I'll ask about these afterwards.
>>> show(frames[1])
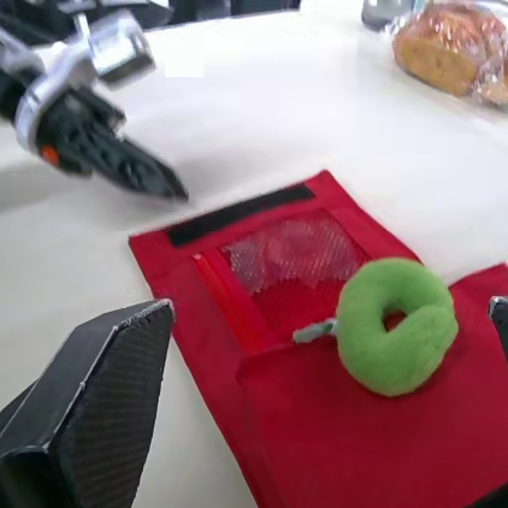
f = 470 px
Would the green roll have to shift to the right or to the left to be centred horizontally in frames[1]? left
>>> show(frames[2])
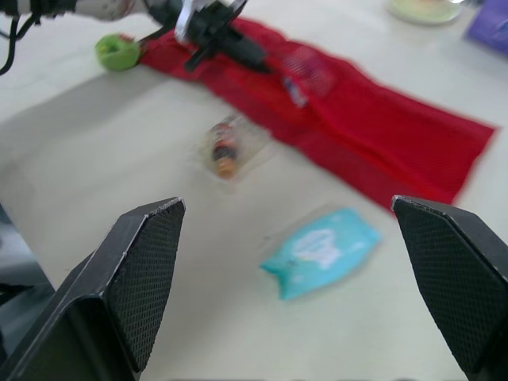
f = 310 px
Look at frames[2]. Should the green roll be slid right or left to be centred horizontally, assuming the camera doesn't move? right
